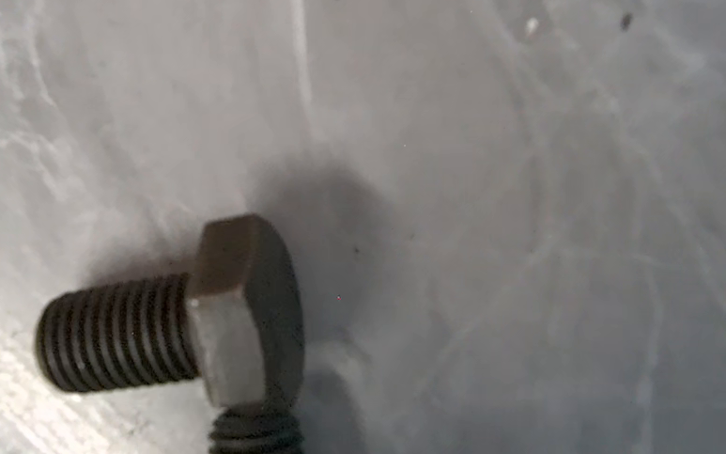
Can you estimate how far point (700, 51) is from point (22, 253), in inches? Round it. Say it as you would aloud.
Answer: four inches
What's the distance from my viewpoint to point (306, 189), in inches? Round it. Say it as you would aloud.
Answer: four inches
What's the camera depth reading for point (700, 51), in inches? Round it. Say it as you would aloud.
Answer: four inches
